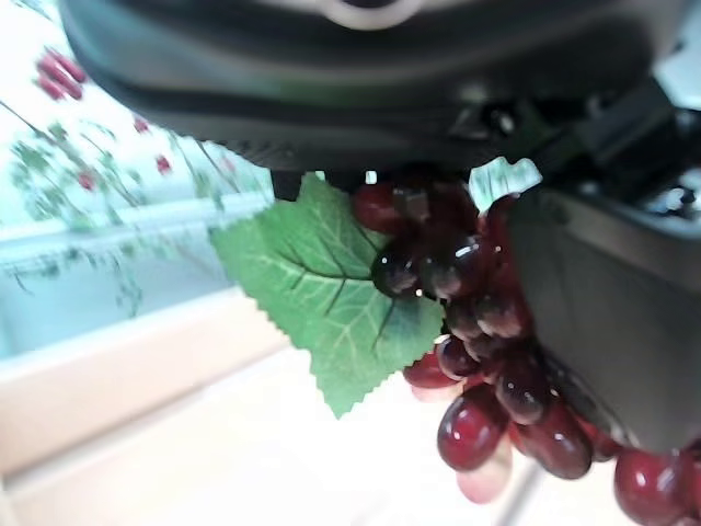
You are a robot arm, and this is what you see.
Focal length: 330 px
Looking through the camera, point (x=126, y=349) is about 24 centimeters away.
Along the camera's viewing axis, point (x=206, y=317) is 27 centimeters out.
A straight line from point (x=298, y=166) to point (x=206, y=317) would be 23 centimeters long.
The z-distance from the camera to point (x=410, y=372) is 13 centimeters.
A string stretched from point (x=432, y=361) to point (x=410, y=372) would measure 1 centimeter.
The depth at point (x=111, y=472) is 22 centimeters.
